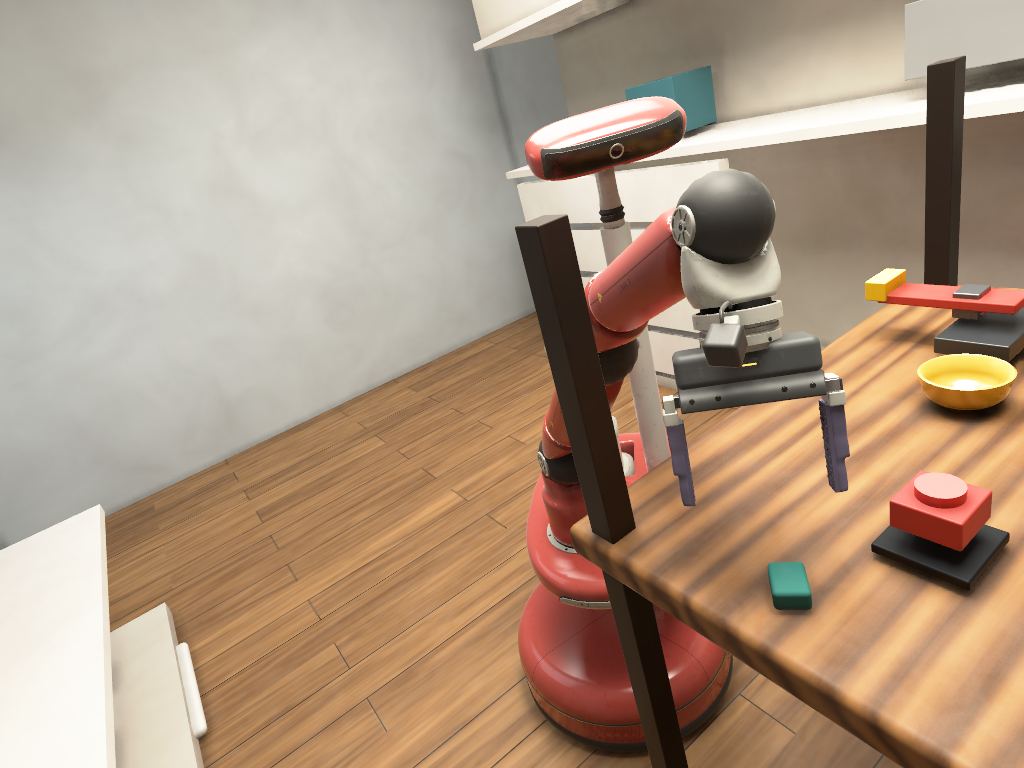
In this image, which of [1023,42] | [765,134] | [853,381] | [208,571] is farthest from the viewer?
[208,571]

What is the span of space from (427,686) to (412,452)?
128.8cm

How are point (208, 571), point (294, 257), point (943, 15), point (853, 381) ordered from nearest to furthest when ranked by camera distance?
point (853, 381), point (943, 15), point (208, 571), point (294, 257)

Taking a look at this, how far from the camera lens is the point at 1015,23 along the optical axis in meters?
1.404

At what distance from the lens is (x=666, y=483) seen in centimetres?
71.1

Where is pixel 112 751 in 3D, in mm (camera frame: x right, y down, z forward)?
(-663, 610, 1009)

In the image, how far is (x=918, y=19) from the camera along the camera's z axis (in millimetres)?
1546

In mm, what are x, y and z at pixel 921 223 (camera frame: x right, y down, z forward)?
(1366, -535, 2028)

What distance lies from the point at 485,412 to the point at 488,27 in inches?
67.43

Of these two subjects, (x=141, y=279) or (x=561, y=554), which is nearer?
(x=561, y=554)

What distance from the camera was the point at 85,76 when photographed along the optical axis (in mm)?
2573

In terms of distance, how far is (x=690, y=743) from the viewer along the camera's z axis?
4.068 feet

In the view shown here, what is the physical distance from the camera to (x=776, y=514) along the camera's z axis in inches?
24.31

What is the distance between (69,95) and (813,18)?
2914 mm

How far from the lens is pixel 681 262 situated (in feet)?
1.618

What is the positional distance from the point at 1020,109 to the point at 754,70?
3.629ft

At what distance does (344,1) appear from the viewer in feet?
10.095

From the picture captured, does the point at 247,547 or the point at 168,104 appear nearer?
the point at 247,547

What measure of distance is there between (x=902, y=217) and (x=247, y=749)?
2.533 meters

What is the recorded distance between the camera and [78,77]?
256.1 cm

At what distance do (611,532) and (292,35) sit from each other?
321.6cm

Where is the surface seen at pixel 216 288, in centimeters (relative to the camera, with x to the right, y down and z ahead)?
(-146.5, -47.3, 301.3)

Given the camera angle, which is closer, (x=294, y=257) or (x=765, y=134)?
(x=765, y=134)
